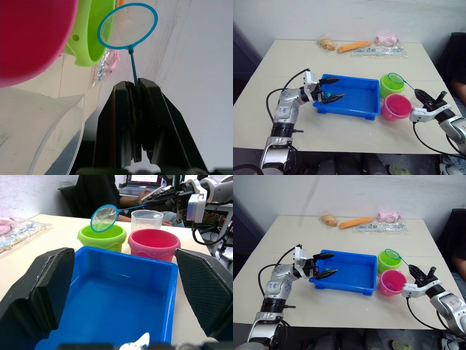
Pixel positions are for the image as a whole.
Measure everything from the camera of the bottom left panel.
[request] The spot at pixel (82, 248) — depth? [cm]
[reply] Approximately 31.0 cm.
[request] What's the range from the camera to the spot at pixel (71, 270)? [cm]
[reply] Approximately 9.2 cm.
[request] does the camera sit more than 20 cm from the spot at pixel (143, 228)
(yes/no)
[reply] Yes.
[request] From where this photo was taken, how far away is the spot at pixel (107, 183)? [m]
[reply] Approximately 0.909 m.
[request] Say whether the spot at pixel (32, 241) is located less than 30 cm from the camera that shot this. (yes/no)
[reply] No.
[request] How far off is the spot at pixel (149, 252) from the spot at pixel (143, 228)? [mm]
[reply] Approximately 94 mm.
